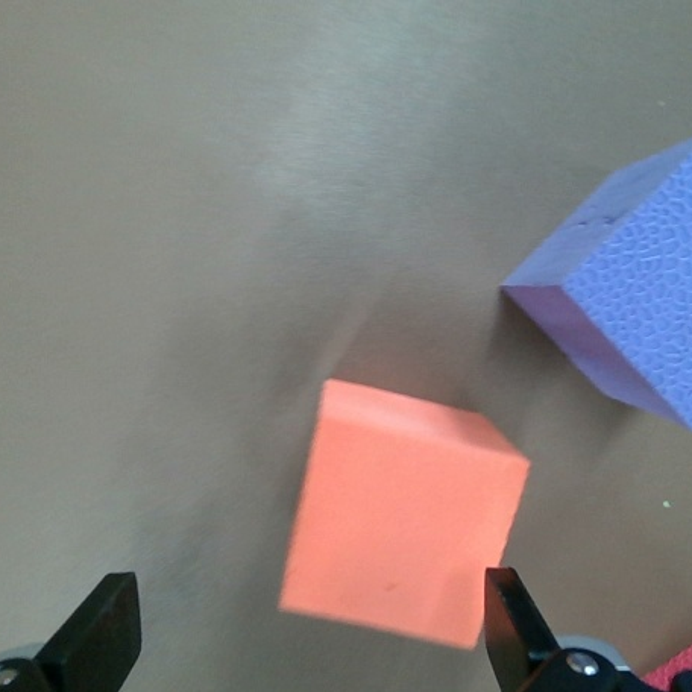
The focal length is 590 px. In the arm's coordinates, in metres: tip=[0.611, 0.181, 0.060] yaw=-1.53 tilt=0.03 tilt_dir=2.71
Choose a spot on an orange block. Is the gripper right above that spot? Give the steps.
Orange block: at (404, 516)
Where the gripper would land: (314, 563)
Error right in the picture ~ 0.026 m
Error up in the picture ~ 0.014 m
Picture right, in the arm's axes = (cos(yaw), sin(yaw)) = (cos(-1.53), sin(-1.53)) = (0.041, -0.999)
Picture up, in the arm's axes = (-sin(yaw), cos(yaw)) = (0.999, 0.041)
Move = error right * picture right + error up * picture up = 0.026 * (0.041, -0.999) + 0.014 * (0.999, 0.041) = (0.015, -0.025) m
Target = tip + move = (0.611, 0.181) + (0.015, -0.025) = (0.626, 0.156) m
Distance to move = sqrt(0.015**2 + (-0.025)**2) = 0.029 m
Lined up (within 0.02 m)? 0.029 >= 0.02, so no
